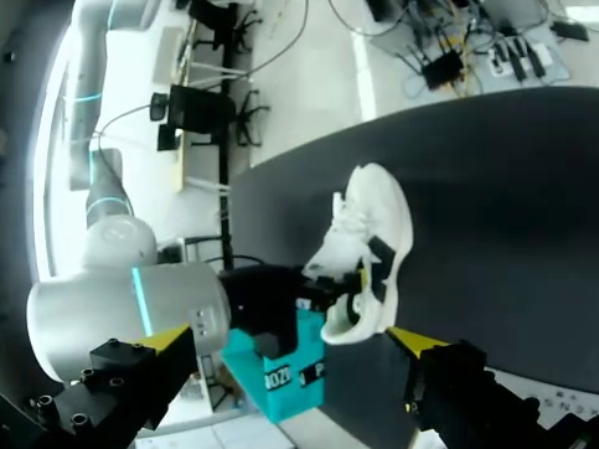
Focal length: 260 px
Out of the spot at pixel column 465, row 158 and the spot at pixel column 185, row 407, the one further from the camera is the spot at pixel column 185, row 407.
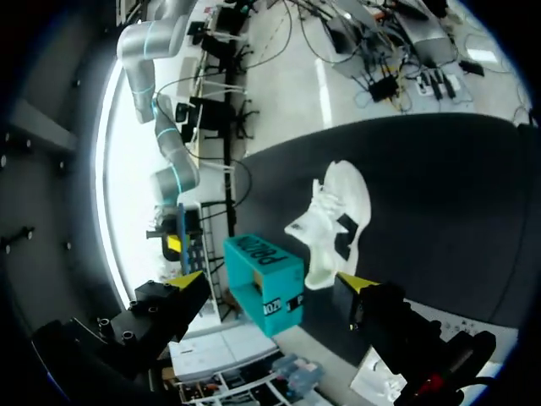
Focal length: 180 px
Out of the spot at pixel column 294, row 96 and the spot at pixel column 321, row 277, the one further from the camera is the spot at pixel column 294, row 96.
